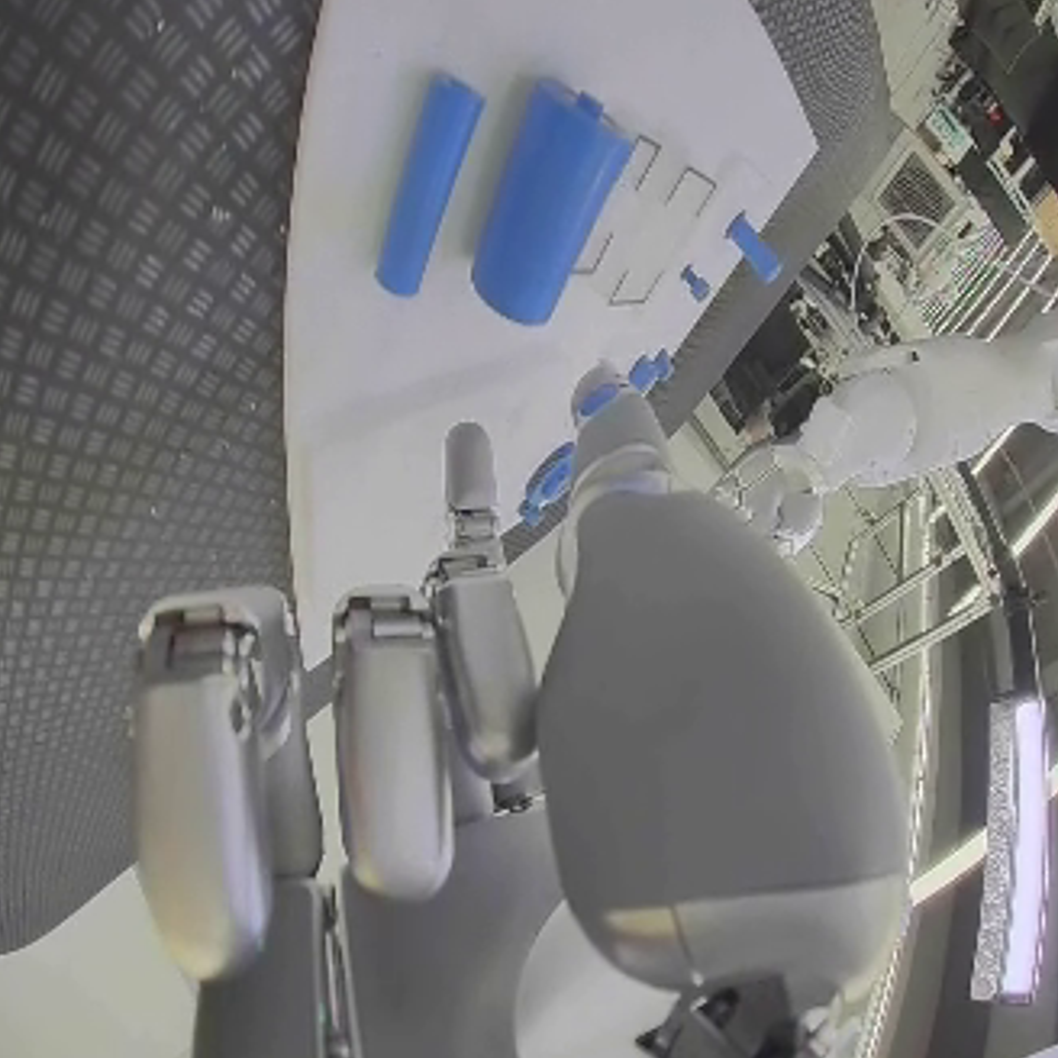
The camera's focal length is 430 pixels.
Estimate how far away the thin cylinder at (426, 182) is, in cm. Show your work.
Physical size ≈ 5.1 cm
Edge pixels: (389, 293), (460, 82)
Apparent size = √((460 - 389)² + (293 - 82)²) = 223 px
Depth = focal length × physical size / apparent size = 430 × 5.1 / 223 = 9.8 cm
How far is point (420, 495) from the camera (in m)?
0.259
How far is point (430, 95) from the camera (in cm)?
8.2
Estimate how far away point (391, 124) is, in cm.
8.7
